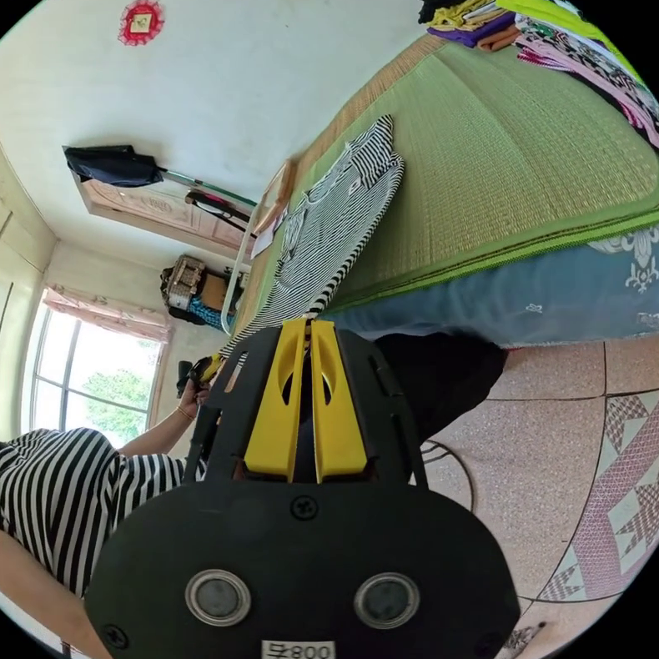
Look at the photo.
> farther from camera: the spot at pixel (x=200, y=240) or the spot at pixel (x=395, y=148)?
spot at pixel (x=200, y=240)
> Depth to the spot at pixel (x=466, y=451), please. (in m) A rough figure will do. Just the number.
0.7
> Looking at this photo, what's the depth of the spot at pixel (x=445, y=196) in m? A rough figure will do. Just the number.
0.3
